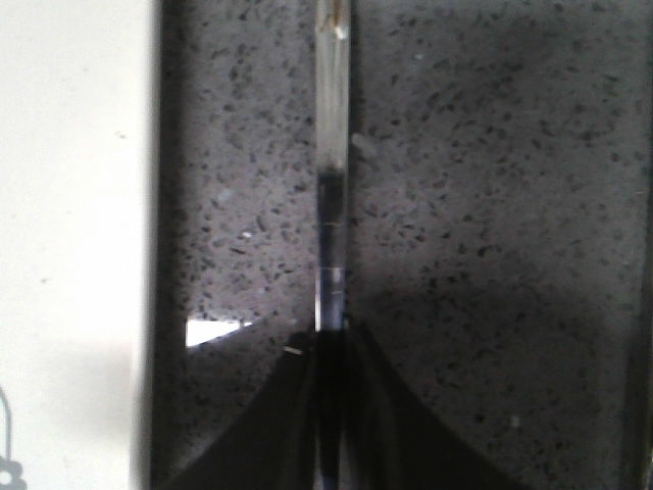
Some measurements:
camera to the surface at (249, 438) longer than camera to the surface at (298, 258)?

No

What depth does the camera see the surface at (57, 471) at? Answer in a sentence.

Seen from the camera, the surface at (57, 471) lies at a depth of 12.7 centimeters.

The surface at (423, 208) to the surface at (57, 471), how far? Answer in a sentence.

Measured in 3D, the distance from the surface at (423, 208) to the surface at (57, 471) is 11.3 centimeters.

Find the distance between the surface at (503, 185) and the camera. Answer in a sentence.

The camera sees the surface at (503, 185) at a depth of 12.4 centimeters.

